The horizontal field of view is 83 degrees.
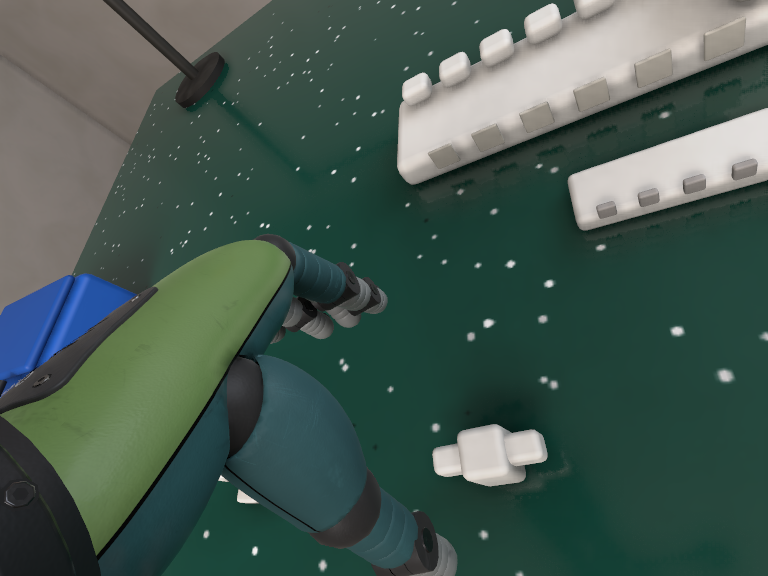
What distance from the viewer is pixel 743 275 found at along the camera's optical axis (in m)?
0.243

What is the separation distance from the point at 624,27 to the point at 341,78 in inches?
15.01

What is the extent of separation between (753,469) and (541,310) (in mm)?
134

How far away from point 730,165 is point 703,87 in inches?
3.38

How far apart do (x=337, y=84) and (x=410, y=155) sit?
0.277 m

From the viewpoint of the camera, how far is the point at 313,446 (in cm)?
9.8

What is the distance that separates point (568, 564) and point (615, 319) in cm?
14.0

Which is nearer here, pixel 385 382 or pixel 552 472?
pixel 552 472

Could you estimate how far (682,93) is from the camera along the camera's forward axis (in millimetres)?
312

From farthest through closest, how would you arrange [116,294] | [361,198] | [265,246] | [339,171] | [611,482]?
[116,294] → [339,171] → [361,198] → [611,482] → [265,246]

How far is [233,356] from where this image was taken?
0.095 m

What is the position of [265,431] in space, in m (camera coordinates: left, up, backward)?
(0.025, -0.030, -0.092)

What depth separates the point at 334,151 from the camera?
533 mm

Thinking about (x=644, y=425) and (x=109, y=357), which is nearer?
(x=109, y=357)

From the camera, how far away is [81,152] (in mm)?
2991

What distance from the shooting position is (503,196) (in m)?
0.359

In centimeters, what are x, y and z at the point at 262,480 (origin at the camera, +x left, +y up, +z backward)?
(2.7, -4.2, -9.5)

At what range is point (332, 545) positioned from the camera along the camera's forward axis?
113mm

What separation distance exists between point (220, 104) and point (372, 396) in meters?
0.718

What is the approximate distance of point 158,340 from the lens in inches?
3.35

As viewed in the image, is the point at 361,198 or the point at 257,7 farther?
the point at 257,7

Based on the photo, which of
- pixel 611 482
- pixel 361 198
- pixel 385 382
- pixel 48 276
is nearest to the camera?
pixel 611 482

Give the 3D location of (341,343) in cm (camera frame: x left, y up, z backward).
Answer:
(3.8, -4.9, -38.7)
